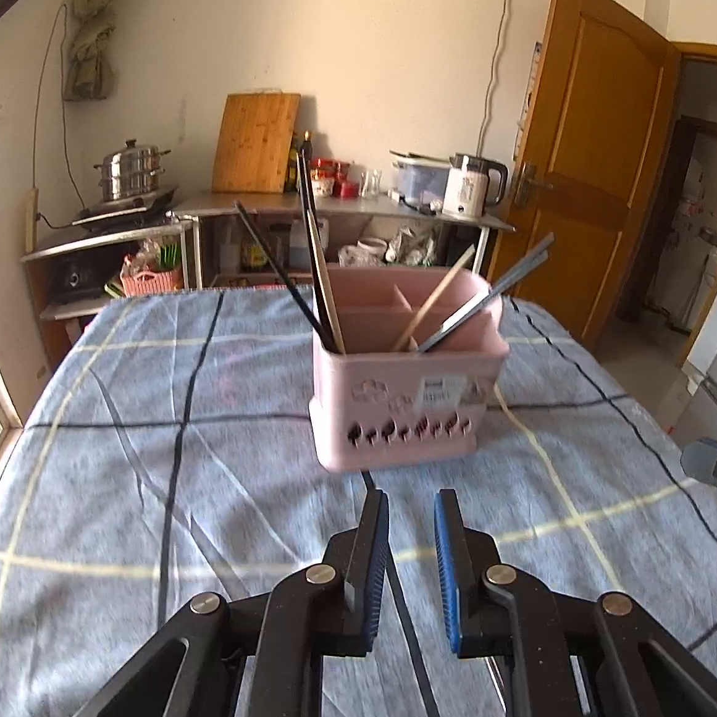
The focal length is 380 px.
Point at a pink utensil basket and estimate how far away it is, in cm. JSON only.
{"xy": [380, 406], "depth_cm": 28.5}
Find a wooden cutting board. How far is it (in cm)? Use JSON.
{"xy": [256, 125], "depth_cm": 110.0}
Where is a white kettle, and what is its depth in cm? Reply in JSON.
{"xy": [465, 194], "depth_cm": 115.9}
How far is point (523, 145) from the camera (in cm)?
116.4
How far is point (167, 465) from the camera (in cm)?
26.9
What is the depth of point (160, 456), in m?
0.274
